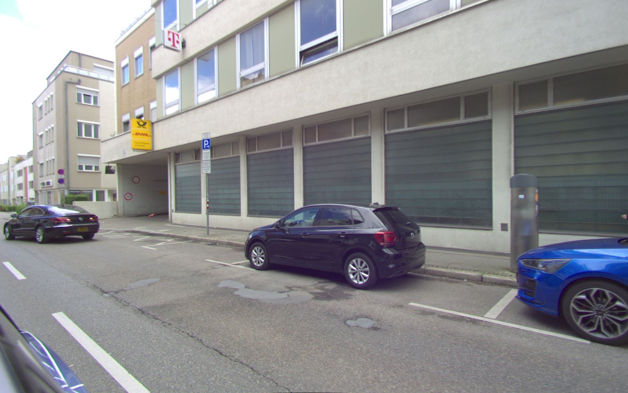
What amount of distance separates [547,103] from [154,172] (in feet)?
88.0

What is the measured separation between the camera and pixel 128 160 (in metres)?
21.8

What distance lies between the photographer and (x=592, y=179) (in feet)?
22.1

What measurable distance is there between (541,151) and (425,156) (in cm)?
265

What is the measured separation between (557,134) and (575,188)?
1177 mm

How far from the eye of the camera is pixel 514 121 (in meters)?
7.58

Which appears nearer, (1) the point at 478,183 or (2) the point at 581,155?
(2) the point at 581,155

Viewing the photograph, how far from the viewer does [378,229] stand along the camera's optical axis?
17.7ft

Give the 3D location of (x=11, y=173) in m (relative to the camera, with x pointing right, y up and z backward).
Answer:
(-71.15, 5.03, -78.10)

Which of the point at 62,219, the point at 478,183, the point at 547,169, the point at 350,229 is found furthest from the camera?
the point at 62,219

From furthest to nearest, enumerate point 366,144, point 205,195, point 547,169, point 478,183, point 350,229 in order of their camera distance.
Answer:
point 205,195, point 366,144, point 478,183, point 547,169, point 350,229

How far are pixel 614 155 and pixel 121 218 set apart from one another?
27305 millimetres

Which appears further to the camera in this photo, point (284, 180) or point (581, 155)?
point (284, 180)

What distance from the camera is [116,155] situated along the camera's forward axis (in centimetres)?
2231

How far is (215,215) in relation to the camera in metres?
16.0

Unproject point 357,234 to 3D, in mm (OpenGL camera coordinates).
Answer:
(805, -644, -5499)

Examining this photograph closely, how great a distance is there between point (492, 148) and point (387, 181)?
2867 mm

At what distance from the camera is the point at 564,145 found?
7029 millimetres

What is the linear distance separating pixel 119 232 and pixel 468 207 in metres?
16.3

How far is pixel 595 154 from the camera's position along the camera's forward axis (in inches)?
263

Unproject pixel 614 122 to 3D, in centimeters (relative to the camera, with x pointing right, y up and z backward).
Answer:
(608, 141, -649)

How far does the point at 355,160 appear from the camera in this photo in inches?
416

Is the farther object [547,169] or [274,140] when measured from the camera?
[274,140]
